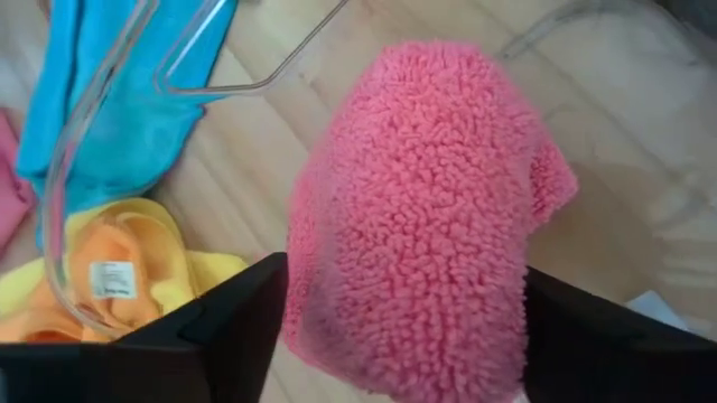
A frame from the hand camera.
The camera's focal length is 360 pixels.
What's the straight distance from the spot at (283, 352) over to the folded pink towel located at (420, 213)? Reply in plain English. My estimate is 6.0 in.
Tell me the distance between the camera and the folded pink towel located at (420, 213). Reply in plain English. It's 3.0 in away.
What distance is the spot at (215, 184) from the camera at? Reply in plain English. It's roughly 8.8 in from the lens.
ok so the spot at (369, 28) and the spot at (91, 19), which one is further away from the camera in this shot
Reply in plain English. I think the spot at (91, 19).
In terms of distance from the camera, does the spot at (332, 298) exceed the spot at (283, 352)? No
